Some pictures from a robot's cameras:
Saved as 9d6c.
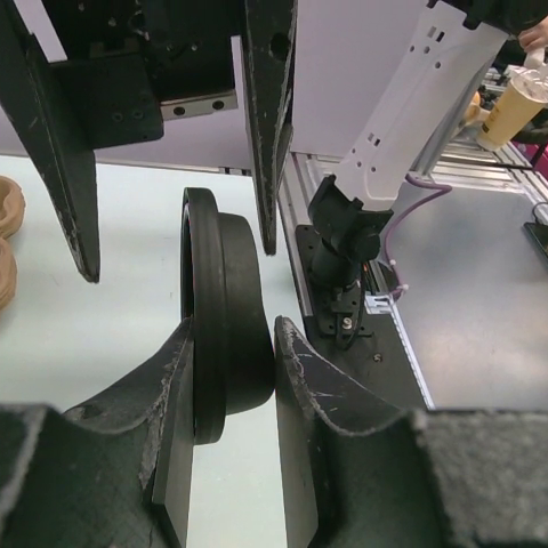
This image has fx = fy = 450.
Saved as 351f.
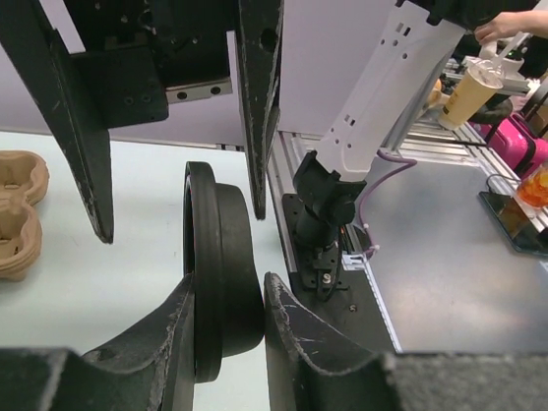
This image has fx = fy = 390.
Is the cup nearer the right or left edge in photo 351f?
right
